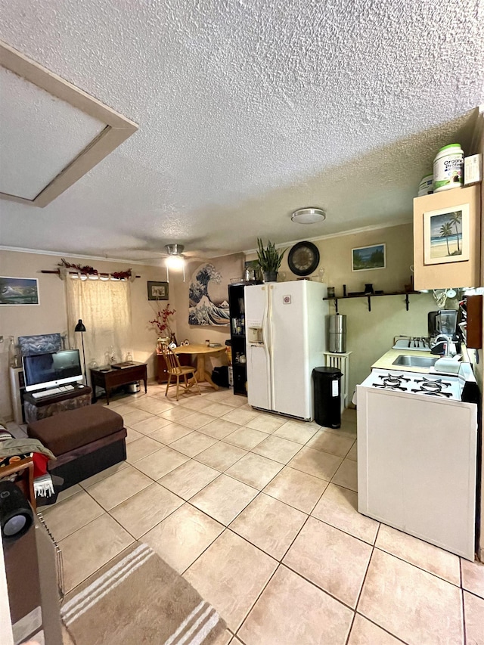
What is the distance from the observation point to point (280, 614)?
4.16 feet

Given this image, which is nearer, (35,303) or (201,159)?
(201,159)

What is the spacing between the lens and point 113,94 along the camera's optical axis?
110cm

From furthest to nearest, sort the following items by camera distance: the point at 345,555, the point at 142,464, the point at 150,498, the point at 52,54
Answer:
the point at 142,464, the point at 150,498, the point at 345,555, the point at 52,54

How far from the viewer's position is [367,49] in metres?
0.95

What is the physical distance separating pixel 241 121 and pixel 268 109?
15cm

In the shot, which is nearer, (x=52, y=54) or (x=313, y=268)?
(x=52, y=54)

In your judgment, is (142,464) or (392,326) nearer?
(142,464)

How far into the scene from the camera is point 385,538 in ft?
5.42

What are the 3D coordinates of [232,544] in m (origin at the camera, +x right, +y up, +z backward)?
(-0.06, -1.40, -1.64)

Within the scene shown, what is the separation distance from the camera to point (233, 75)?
1.03m

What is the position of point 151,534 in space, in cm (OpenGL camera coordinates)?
(-60, -141, -174)

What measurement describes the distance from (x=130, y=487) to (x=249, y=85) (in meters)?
2.81

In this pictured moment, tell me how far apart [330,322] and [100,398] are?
3919 mm

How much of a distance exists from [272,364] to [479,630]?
250cm

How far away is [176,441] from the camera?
115 inches

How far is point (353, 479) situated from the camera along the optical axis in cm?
219

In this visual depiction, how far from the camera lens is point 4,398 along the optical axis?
3604 millimetres

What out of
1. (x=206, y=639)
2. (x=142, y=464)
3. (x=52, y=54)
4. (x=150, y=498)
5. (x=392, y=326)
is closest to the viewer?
(x=52, y=54)

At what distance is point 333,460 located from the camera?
2.46 meters

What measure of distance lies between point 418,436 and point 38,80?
2566mm

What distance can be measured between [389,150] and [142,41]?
1.46 meters

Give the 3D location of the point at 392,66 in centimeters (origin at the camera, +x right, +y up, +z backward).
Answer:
(59, 100, -102)
